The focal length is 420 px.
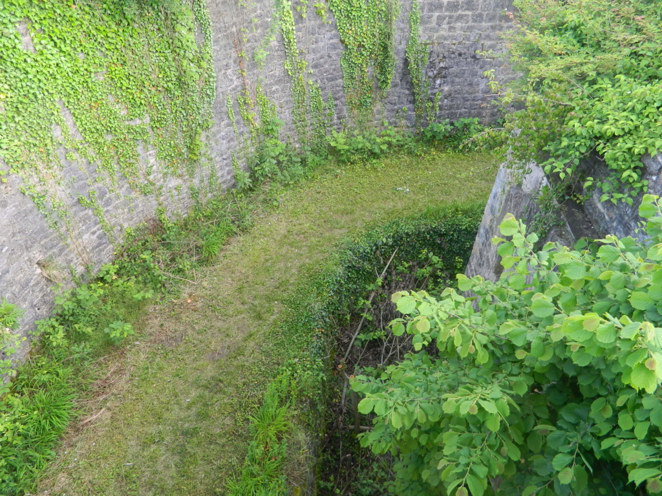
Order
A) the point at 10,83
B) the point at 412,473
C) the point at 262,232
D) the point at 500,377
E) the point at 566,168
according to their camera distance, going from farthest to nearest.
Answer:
the point at 262,232 → the point at 10,83 → the point at 566,168 → the point at 412,473 → the point at 500,377

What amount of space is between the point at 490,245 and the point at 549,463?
12.6ft

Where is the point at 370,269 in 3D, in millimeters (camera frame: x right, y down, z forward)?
(616, 336, 6465)

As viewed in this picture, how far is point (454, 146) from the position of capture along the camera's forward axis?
30.0ft

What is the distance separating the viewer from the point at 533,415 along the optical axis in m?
2.16

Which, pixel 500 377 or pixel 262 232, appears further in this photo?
pixel 262 232

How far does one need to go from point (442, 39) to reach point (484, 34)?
851mm

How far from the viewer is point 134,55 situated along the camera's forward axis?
548cm

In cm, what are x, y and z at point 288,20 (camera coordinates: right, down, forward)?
(-76, -409, 748)

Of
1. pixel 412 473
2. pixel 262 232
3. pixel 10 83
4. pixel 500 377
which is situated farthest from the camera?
pixel 262 232

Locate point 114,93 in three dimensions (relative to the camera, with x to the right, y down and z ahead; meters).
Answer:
(-2.78, -1.99, 5.36)

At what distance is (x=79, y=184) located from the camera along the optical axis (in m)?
5.20

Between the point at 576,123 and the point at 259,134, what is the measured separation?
569 cm

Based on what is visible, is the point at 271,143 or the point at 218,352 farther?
the point at 271,143

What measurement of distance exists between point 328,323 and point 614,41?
431 centimetres

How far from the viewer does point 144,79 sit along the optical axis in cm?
570

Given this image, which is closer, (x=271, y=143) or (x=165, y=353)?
(x=165, y=353)

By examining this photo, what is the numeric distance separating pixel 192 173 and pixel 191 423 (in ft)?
13.1

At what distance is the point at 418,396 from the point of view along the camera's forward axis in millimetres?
2389

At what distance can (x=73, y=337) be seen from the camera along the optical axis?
4.88 meters

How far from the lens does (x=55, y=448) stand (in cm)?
402

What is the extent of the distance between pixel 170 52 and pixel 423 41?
522cm

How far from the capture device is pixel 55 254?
500cm
